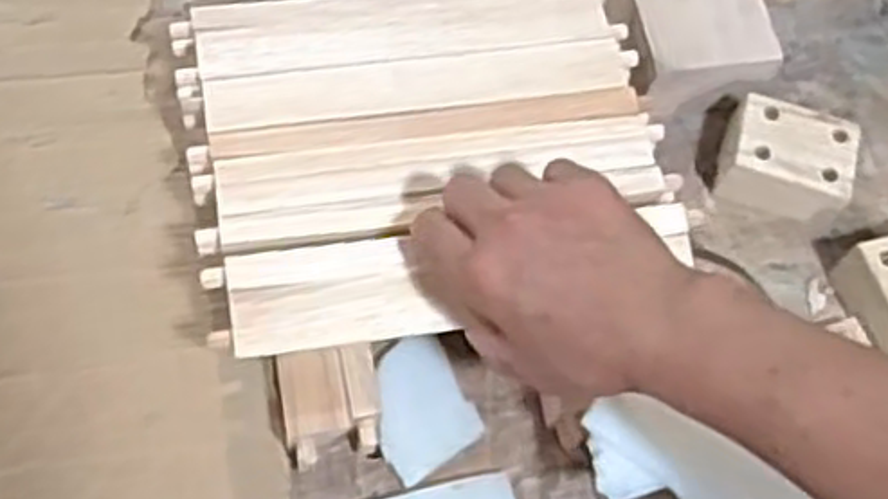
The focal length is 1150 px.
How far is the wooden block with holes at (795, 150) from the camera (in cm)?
72.9
